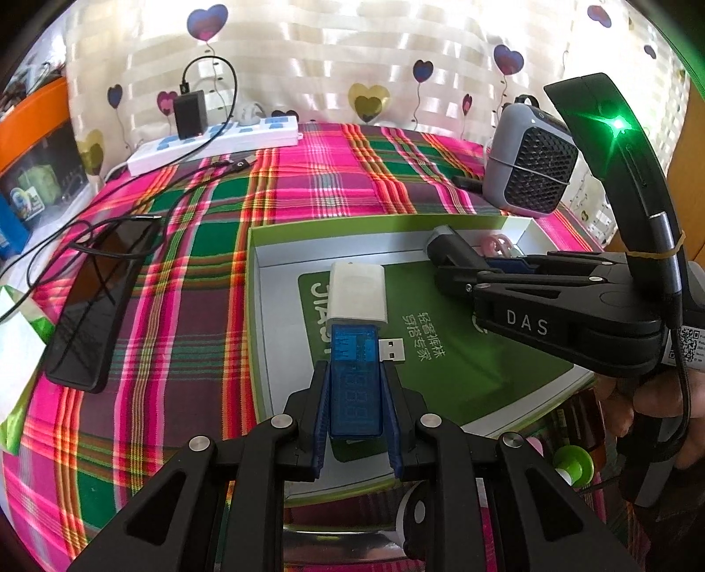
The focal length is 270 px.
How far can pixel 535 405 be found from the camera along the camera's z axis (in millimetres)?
134

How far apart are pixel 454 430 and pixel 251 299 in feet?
0.346

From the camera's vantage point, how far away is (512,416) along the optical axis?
13.0 centimetres

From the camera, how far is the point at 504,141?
0.688 feet

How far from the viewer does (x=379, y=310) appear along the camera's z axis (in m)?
0.142

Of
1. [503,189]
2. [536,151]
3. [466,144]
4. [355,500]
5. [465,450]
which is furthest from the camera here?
[466,144]

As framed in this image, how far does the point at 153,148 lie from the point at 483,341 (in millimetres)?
444

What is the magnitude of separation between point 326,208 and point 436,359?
15.6 centimetres

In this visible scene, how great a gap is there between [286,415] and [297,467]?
0.019 m

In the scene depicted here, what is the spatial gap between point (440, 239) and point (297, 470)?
0.163m

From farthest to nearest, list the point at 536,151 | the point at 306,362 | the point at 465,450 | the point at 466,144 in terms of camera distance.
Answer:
the point at 466,144, the point at 536,151, the point at 306,362, the point at 465,450

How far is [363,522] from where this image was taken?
0.309ft

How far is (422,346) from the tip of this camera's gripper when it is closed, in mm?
48

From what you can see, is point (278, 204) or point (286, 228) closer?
point (286, 228)

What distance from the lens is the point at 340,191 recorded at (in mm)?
245

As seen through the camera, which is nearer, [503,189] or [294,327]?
[294,327]

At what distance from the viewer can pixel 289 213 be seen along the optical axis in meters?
0.218

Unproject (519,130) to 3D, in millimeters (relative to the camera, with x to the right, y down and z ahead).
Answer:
(165, -166, 191)

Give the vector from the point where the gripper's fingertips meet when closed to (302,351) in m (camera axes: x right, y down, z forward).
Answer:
(-0.027, -0.006, 0.013)

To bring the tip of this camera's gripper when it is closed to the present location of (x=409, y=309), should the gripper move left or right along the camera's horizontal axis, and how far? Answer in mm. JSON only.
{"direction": "right", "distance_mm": 37}

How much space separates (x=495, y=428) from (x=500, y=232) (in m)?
0.164

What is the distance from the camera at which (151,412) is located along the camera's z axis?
11.0 centimetres

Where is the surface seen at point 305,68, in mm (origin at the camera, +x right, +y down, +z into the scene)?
(-70, -350, 297)

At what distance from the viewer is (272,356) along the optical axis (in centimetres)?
14.0

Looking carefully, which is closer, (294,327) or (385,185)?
(294,327)

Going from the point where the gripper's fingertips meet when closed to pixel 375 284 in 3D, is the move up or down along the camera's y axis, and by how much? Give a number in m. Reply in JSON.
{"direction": "up", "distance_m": 0.043}

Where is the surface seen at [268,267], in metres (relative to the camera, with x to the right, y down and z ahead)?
(-0.056, -0.021, 0.176)
